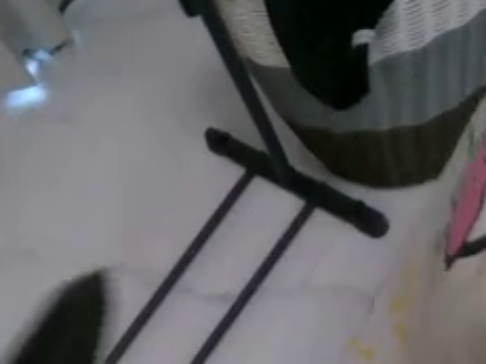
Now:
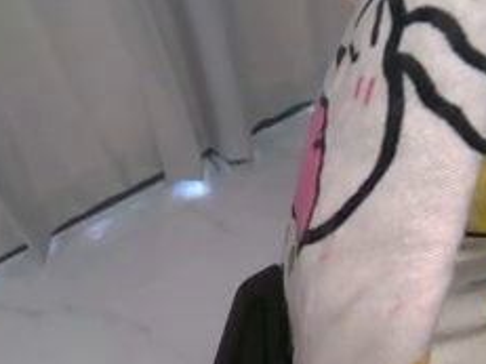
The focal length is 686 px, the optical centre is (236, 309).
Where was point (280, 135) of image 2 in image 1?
[90, 5]
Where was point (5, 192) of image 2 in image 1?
out of view
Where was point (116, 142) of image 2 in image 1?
out of view
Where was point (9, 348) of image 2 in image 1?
out of view
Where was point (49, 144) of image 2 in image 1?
out of view
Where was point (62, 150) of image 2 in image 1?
out of view
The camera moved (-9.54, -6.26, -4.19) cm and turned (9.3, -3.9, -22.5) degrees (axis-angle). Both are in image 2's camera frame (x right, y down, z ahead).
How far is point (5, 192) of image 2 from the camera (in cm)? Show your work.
In image 1: out of view, so can't triangulate
Depth ≈ 147.6 cm
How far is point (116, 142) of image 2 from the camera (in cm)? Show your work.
In image 1: out of view, so can't triangulate
Depth ≈ 159.4 cm
